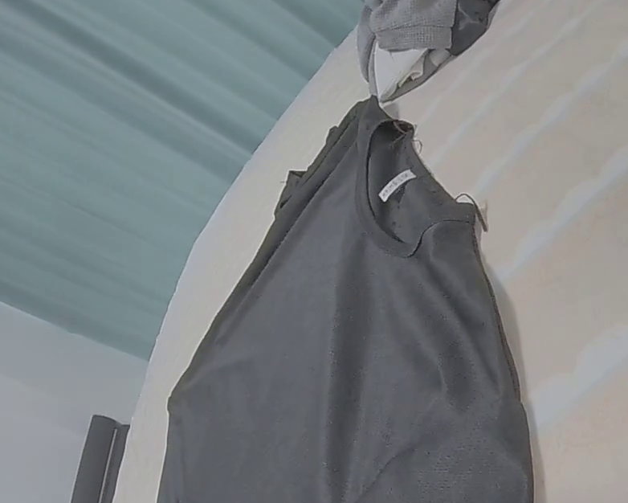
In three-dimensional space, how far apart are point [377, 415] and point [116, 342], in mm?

About 2862 millimetres, straight-line.

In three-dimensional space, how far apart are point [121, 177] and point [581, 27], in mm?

About 2050 millimetres, straight-line.

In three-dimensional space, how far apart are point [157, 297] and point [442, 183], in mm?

About 2410 millimetres, straight-line.

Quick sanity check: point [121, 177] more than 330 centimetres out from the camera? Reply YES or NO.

NO

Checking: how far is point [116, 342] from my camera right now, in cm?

Close to 271.1 centimetres.

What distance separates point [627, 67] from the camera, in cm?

Around 18.8 centimetres.

